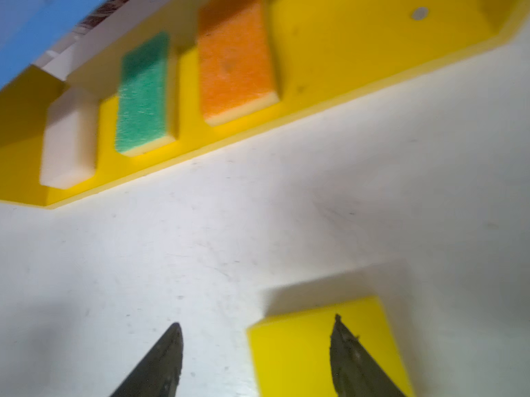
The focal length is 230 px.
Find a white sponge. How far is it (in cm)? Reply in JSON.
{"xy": [71, 127], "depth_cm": 27.7}
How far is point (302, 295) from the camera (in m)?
0.17
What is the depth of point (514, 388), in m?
0.12
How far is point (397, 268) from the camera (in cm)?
14.7
